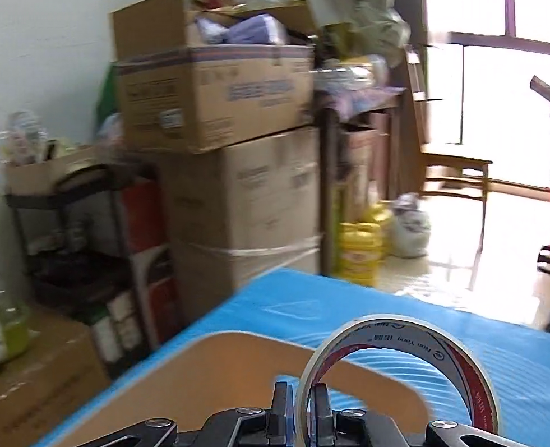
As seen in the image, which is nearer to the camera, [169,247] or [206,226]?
[206,226]

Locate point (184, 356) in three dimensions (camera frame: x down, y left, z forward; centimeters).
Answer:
(10.3, 7.3, 31.5)

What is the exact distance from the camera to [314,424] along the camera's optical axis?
9.7 cm

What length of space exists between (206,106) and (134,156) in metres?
0.375

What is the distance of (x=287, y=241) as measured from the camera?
1.196 metres

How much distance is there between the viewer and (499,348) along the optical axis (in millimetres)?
451

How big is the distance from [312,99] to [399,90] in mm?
748

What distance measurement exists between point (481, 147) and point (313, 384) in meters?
3.147

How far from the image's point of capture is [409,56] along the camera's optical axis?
176.4cm

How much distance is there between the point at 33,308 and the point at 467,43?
9.818 feet

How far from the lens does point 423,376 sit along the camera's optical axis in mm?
422

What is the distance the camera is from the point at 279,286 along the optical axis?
64.5cm

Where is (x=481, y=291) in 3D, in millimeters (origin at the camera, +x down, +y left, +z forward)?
(245, -803, 1481)

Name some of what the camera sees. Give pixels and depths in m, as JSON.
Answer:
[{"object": "beige bin", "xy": [214, 370], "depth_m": 0.333}]

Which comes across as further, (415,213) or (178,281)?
(415,213)

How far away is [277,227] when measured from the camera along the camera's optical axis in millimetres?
1146

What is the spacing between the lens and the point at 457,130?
284.5 cm

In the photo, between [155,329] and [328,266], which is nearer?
[155,329]
